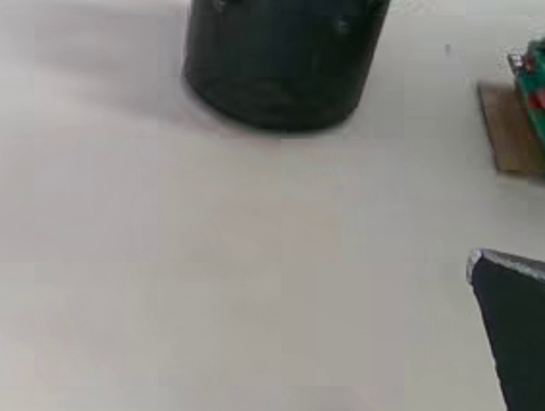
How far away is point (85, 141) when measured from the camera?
18.3cm

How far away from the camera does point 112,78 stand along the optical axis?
205mm

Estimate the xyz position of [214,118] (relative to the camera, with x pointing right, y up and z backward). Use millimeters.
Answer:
(-15, 23, -199)

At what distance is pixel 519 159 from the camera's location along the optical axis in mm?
205

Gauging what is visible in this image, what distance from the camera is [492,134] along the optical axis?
0.696 ft

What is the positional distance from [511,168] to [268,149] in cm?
6.1

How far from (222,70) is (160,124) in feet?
0.068

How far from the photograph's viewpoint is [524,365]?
0.093m

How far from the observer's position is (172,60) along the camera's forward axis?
21.7 centimetres

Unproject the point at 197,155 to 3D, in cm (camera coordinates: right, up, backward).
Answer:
(-1.9, 1.2, -18.7)

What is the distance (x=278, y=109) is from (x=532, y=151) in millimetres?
68

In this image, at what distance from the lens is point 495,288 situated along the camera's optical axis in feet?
0.328

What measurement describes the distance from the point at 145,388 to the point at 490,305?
60mm

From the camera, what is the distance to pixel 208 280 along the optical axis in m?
0.154

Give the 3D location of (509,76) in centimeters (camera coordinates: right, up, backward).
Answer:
(7.0, 3.8, -24.1)

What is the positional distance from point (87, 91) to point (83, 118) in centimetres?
1.2

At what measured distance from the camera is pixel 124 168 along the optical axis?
0.178 meters
